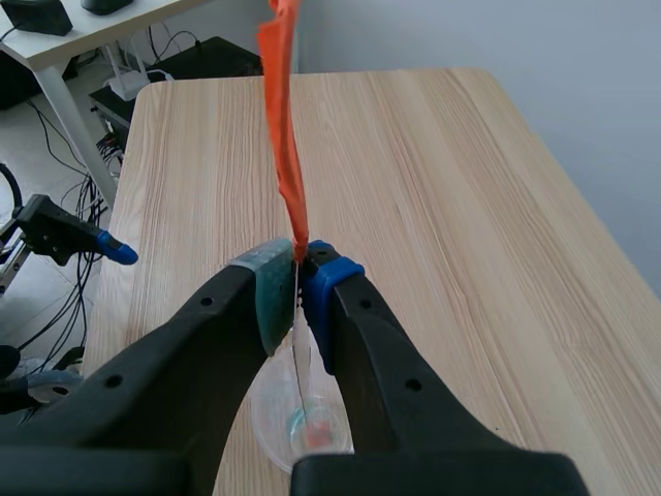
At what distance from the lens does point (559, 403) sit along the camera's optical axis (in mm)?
370

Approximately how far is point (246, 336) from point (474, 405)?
0.334 meters

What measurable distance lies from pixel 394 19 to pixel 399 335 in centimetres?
119.5

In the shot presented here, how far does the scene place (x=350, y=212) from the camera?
1.678ft

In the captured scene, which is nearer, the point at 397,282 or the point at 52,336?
the point at 397,282

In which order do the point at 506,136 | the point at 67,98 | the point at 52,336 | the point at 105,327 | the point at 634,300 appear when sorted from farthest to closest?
1. the point at 52,336
2. the point at 67,98
3. the point at 506,136
4. the point at 634,300
5. the point at 105,327

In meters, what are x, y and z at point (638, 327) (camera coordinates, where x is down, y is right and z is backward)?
(0.086, 0.319, -0.421)

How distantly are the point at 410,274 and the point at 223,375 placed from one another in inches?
15.14

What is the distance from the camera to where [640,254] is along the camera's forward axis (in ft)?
2.947

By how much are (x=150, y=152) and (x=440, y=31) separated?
797 mm

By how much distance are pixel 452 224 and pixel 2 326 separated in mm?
1305

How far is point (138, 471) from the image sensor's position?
4.4 cm

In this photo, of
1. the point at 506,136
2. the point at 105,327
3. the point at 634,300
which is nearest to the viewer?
the point at 105,327

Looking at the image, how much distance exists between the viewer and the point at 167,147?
1.849 feet

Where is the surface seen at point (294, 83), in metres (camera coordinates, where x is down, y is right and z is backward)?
(-0.273, -0.071, -0.676)

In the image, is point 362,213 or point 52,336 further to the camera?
point 52,336

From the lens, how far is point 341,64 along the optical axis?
1341 mm

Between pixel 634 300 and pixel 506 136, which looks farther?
pixel 506 136

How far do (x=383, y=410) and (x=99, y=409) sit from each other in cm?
4.2

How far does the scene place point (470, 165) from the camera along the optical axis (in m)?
0.571

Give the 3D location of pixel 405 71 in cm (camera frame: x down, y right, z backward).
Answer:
(-30.8, 12.1, -71.1)

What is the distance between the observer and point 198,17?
1398mm

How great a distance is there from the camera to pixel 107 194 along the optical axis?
0.937 meters
